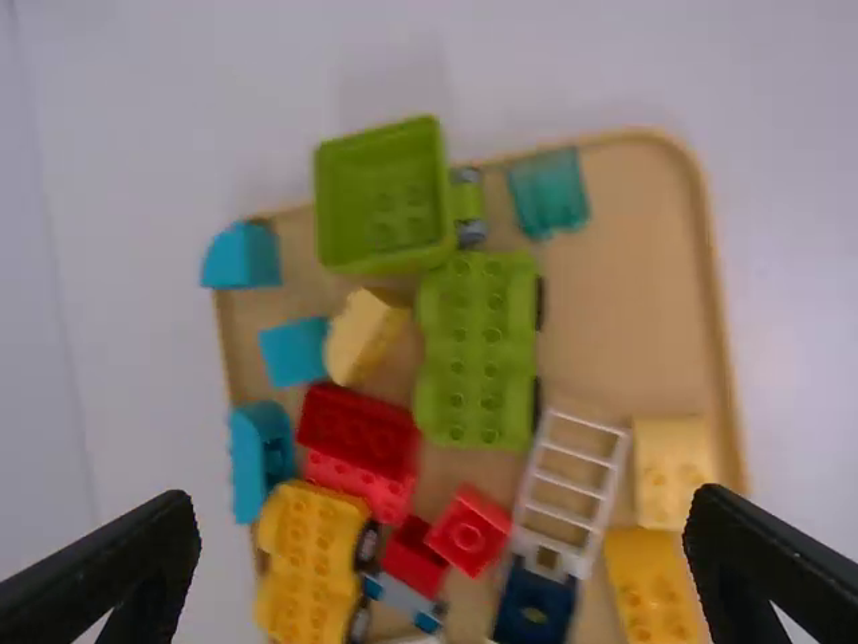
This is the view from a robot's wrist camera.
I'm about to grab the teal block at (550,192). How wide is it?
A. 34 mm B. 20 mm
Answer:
A
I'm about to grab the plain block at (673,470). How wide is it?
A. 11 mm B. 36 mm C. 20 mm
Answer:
B
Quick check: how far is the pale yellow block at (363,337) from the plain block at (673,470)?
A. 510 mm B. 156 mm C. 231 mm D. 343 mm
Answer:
B
